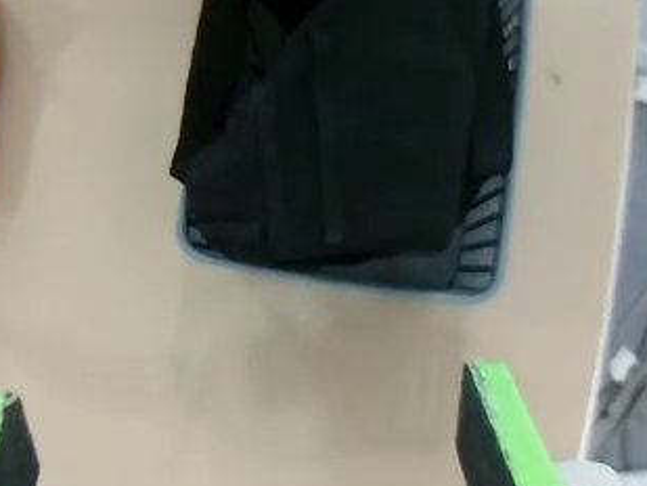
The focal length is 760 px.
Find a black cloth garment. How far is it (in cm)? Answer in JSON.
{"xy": [350, 93], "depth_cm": 44.8}
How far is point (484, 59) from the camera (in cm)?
50.4
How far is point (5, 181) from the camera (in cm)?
64.8
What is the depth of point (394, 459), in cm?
59.6
